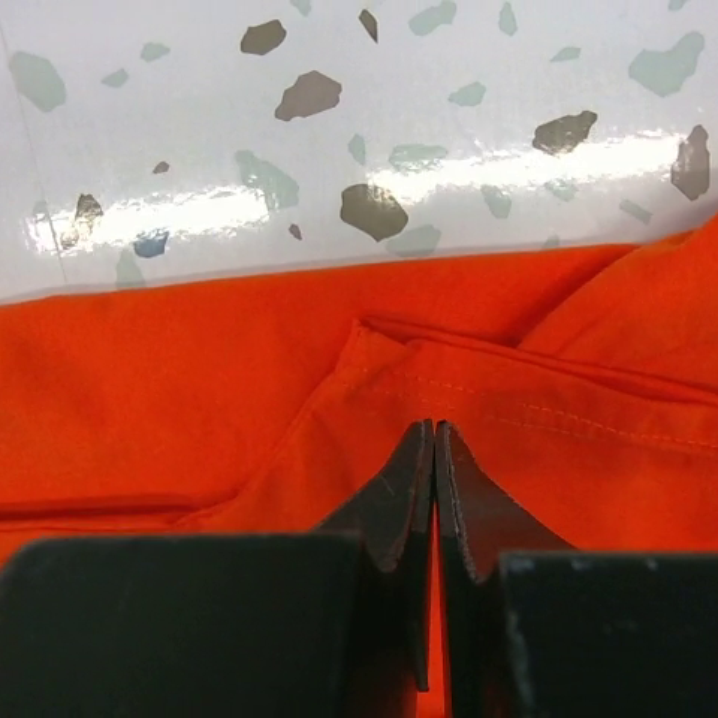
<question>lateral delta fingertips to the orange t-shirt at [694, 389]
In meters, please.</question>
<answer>My estimate is 0.077 meters right.</answer>
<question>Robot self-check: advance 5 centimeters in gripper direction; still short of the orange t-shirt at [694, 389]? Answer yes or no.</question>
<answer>No</answer>
